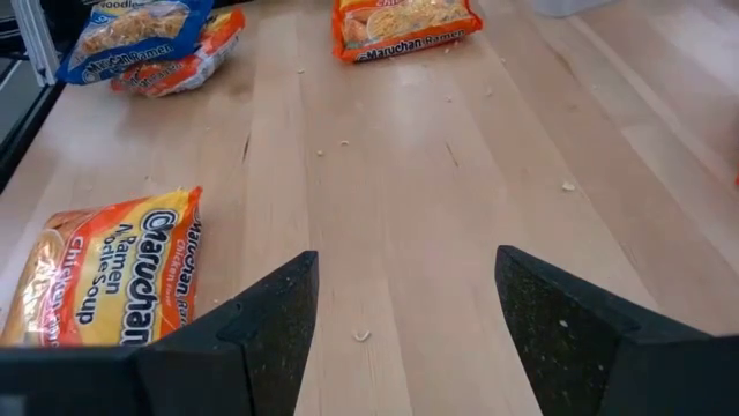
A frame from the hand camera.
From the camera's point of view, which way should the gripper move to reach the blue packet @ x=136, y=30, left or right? left
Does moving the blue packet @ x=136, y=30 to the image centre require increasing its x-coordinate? yes
